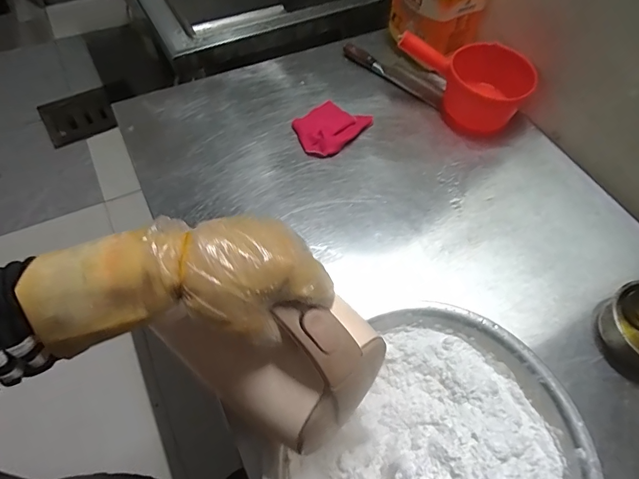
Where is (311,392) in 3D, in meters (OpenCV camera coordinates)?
(-0.006, 0.128, 0.339)

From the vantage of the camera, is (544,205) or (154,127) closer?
(544,205)

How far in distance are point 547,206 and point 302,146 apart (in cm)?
48.7

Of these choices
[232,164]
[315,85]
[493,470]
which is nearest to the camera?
[493,470]

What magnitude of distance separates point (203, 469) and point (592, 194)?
939mm

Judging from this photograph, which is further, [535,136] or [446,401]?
[535,136]

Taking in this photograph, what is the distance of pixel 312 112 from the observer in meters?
0.865

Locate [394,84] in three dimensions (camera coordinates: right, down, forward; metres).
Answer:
(0.175, -0.360, 0.926)

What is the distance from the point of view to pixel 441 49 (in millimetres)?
892

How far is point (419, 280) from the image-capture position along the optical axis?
2.171ft

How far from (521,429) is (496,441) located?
0.064 m

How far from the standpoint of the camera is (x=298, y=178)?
0.784 m

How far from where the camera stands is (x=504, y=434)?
45.9 cm

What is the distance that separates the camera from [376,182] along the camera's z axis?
2.566 feet

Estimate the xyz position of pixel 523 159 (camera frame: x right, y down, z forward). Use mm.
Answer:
(411, -161, 792)

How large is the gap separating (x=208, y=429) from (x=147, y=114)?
25.85 inches

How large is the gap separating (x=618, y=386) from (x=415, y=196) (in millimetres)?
438

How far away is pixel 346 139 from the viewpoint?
831mm

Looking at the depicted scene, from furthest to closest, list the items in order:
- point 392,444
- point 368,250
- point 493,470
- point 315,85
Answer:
point 315,85 > point 368,250 > point 392,444 > point 493,470

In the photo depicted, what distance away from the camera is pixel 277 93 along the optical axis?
0.908m

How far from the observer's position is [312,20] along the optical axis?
1.078m

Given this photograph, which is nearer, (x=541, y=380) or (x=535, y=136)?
(x=541, y=380)

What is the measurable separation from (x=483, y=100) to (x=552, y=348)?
0.515 meters
